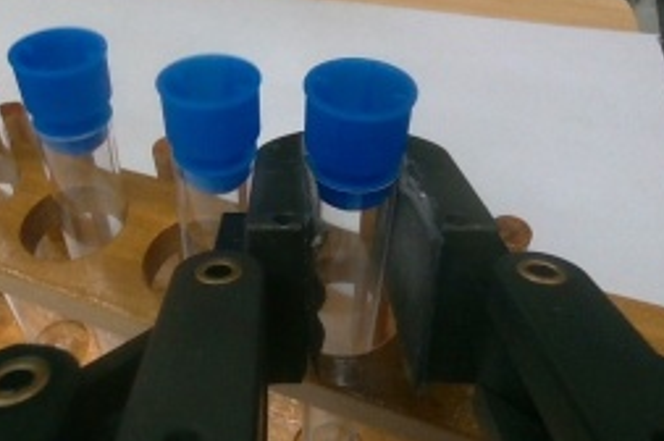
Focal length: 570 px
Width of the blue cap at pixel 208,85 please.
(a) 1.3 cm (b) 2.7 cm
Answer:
a
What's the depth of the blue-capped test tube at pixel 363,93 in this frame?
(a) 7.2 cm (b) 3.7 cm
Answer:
a
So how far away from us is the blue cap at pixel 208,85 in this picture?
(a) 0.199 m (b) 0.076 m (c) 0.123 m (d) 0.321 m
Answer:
b
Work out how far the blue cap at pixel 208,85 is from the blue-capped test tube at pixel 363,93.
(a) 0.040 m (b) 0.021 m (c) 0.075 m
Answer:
b
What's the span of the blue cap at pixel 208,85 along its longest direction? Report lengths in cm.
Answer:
1.8 cm
